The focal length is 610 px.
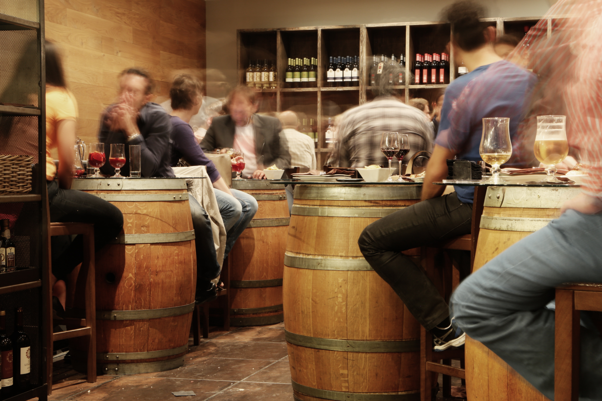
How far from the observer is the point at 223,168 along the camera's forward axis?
3.69m

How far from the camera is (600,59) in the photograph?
3.44 feet

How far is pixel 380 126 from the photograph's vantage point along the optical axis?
3652 mm

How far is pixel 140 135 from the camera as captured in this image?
3.18 m

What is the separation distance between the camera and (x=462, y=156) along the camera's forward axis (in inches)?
85.9

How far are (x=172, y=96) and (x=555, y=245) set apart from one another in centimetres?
302

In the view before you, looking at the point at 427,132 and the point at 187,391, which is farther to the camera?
the point at 427,132

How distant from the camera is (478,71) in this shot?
223cm

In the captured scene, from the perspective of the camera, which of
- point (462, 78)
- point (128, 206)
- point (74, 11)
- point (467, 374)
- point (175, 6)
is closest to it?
point (467, 374)

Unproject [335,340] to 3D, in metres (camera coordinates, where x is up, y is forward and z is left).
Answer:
(-0.50, 2.18, -0.12)

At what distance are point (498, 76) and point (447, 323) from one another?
0.92 m

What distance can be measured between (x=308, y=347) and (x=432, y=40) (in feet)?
16.9

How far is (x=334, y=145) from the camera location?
4863 mm

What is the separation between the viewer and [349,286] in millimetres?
2150

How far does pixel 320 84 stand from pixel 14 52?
15.5 feet

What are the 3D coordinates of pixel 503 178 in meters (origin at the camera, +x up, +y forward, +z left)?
(0.06, 1.68, -0.56)

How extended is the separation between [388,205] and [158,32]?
4748mm

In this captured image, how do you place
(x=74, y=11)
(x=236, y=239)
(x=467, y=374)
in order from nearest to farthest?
(x=467, y=374), (x=236, y=239), (x=74, y=11)

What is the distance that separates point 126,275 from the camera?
276 centimetres

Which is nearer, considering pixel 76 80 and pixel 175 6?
pixel 76 80

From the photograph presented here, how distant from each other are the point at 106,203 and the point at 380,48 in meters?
4.78

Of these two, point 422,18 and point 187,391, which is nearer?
point 187,391

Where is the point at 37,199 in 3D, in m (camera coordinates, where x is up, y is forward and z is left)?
(0.00, 2.29, 1.00)
